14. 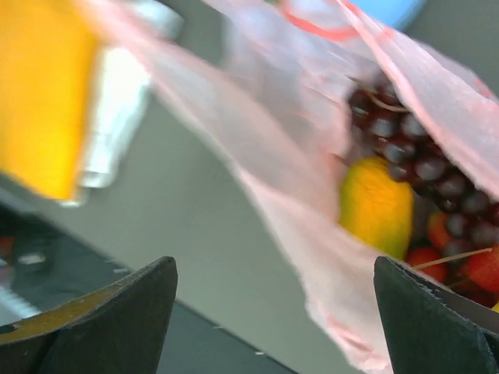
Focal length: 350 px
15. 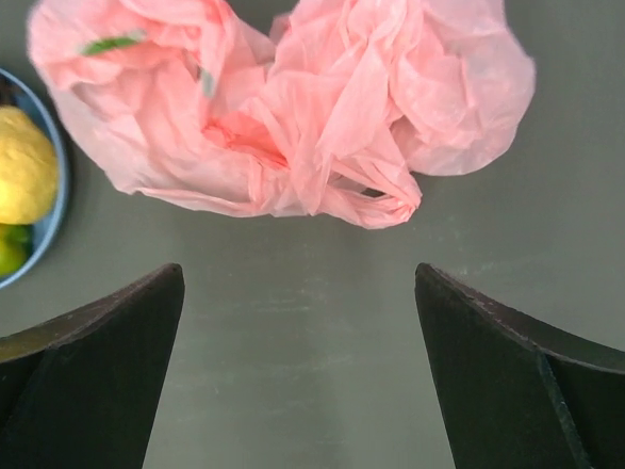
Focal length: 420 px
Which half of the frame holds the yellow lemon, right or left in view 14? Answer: right
